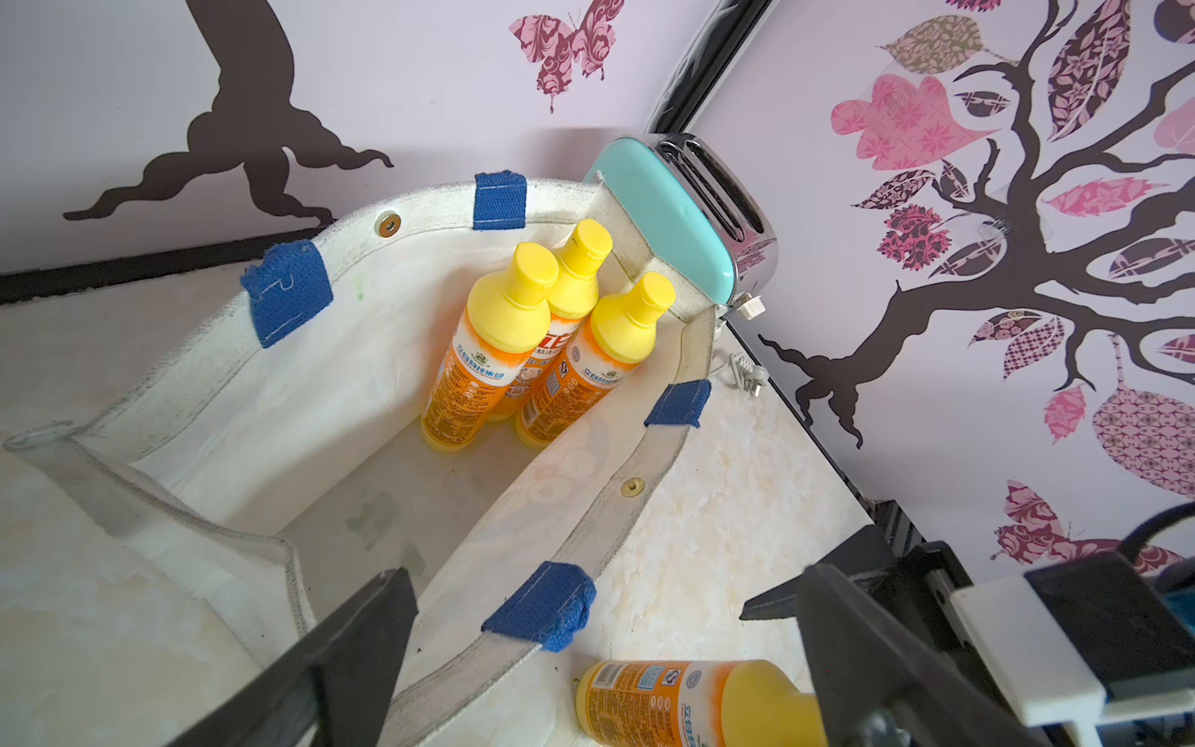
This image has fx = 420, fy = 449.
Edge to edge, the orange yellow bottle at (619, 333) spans 5 centimetres.
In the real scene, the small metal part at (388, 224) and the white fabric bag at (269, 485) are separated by 17 centimetres, point to point.
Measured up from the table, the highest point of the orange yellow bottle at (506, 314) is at 24 centimetres.
